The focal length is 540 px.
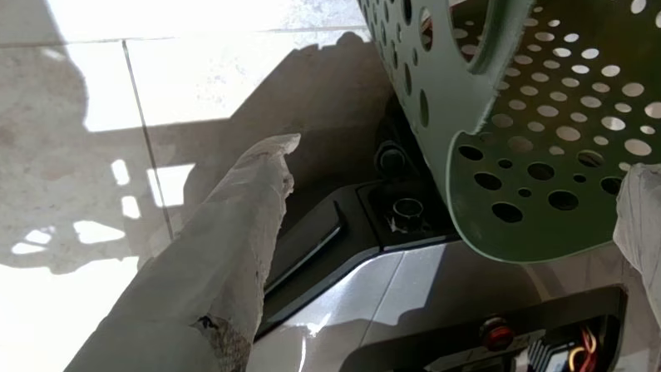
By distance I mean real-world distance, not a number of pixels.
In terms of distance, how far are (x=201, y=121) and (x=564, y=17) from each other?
35.8cm

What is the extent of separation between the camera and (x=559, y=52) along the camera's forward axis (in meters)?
0.45

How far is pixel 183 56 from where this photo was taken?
522 millimetres

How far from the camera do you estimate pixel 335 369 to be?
1.380 ft

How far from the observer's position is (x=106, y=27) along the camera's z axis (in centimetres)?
49.2

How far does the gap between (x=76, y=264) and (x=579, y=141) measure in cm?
51.3

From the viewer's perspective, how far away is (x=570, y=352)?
1.701 ft

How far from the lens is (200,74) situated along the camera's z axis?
0.54m

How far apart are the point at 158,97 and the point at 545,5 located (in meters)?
0.37

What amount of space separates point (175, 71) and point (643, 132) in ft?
1.33

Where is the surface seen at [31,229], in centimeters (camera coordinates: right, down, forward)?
(-28.9, 4.3, 57.0)

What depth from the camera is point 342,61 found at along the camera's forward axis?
0.57 meters

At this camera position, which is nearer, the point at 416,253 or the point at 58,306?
the point at 416,253

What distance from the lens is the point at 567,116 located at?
1.276 feet

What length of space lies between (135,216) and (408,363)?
326 mm

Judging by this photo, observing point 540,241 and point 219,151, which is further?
point 219,151

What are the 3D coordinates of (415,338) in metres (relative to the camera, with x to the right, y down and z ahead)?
(0.068, 0.121, 0.423)

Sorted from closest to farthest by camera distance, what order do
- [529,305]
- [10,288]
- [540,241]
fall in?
[540,241] → [529,305] → [10,288]

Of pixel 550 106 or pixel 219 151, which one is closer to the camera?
pixel 550 106

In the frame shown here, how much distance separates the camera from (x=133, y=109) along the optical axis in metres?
0.54

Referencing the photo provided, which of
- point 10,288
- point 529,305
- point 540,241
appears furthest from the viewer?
point 10,288

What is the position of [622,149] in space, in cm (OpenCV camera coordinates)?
(20.7, -2.7, 36.0)

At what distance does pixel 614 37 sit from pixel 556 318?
24.6 cm
